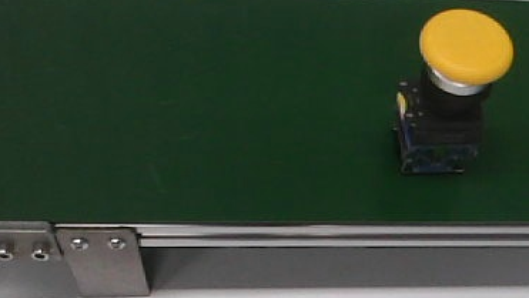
width (the yellow button near [464, 43]):
0.04 m
